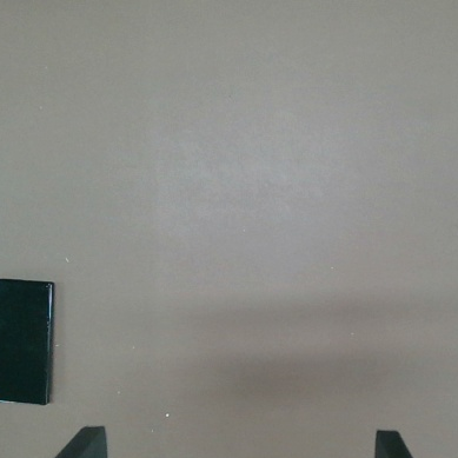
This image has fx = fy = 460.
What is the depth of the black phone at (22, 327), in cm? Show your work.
True size ~ 15.6 cm
Opposite edges: (21, 401), (24, 280)
Size in the image = sqrt((24 - 21)**2 + (401 - 280)**2) = 121 px
Distance from the camera = focal length * true size / size in the image = 460 * 15.6 / 121 = 59.3 cm
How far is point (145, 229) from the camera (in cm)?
56.3
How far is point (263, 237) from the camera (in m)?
0.563
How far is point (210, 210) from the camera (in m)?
0.560
